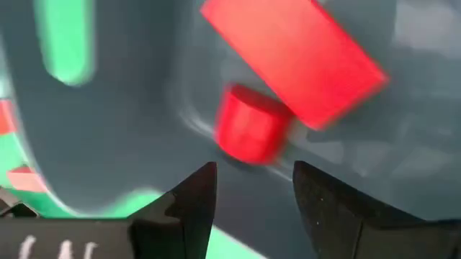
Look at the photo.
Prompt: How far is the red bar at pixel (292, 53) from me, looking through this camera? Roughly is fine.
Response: Approximately 0.08 meters.

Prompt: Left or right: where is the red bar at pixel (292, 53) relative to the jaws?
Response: I'm going with right.

